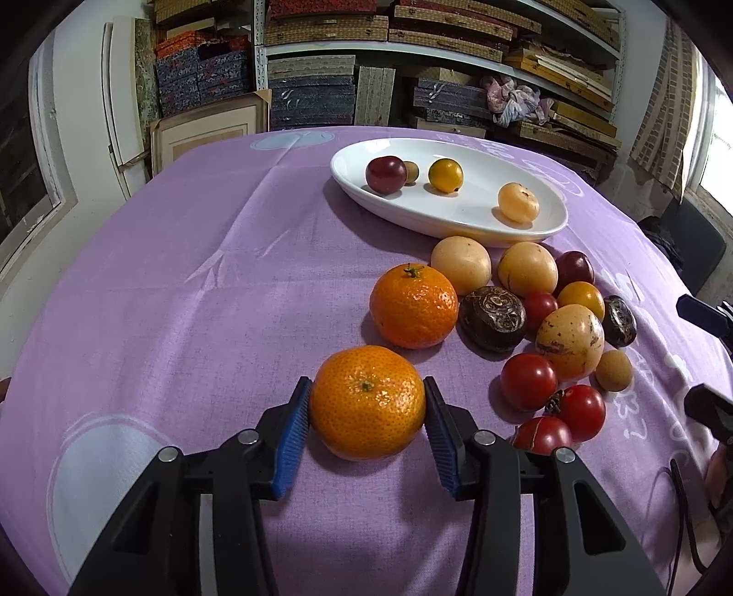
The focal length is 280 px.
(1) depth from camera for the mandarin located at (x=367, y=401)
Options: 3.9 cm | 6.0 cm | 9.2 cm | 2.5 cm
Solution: 9.2 cm
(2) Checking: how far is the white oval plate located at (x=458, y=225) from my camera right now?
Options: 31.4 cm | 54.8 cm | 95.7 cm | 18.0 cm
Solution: 18.0 cm
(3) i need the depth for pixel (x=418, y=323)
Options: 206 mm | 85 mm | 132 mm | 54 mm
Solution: 132 mm
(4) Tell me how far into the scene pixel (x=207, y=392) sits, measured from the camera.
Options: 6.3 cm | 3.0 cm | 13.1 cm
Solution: 13.1 cm
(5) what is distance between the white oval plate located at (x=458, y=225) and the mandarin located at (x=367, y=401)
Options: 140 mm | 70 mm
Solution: 140 mm
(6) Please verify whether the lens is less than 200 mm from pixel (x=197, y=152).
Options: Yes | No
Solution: No
